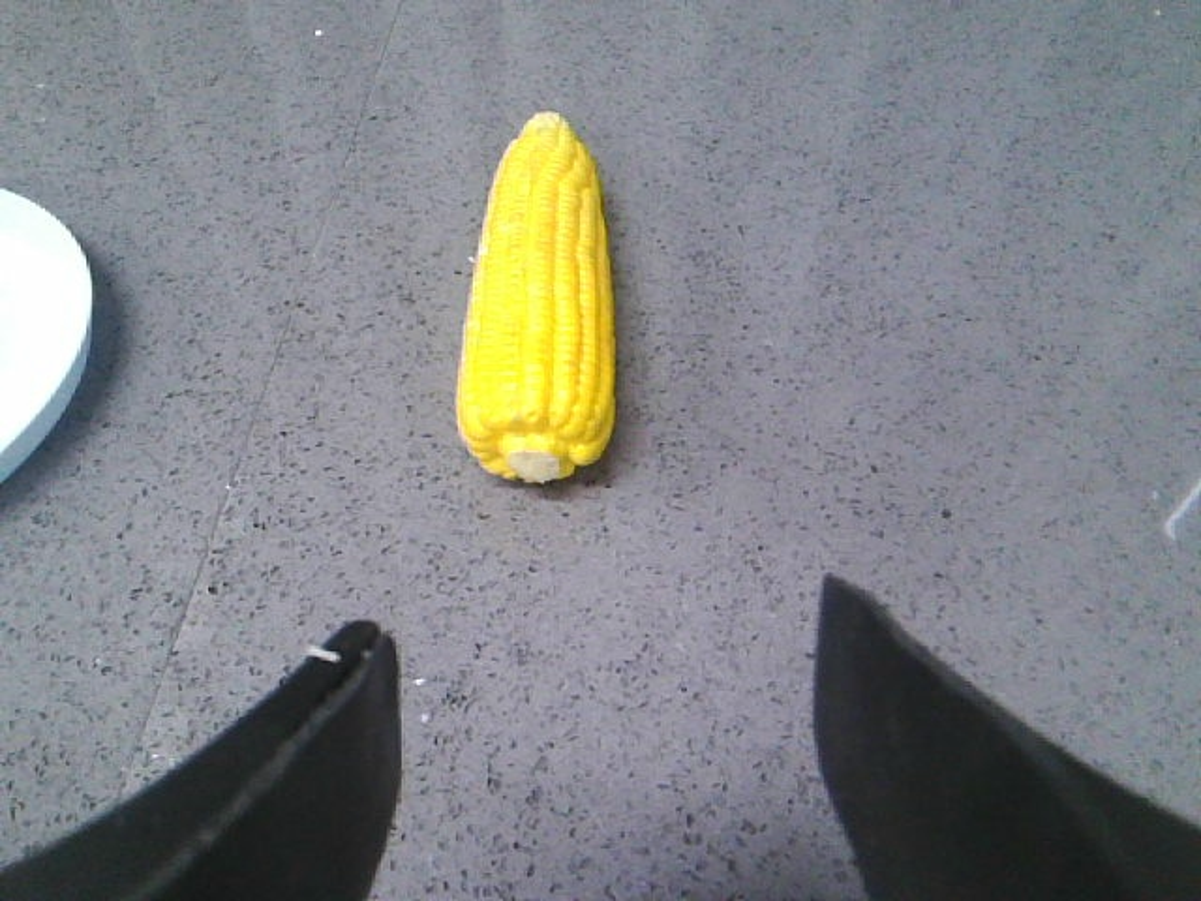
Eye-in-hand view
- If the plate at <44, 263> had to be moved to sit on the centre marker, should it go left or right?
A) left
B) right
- B
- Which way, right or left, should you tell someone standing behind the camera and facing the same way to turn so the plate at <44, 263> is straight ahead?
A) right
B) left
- B
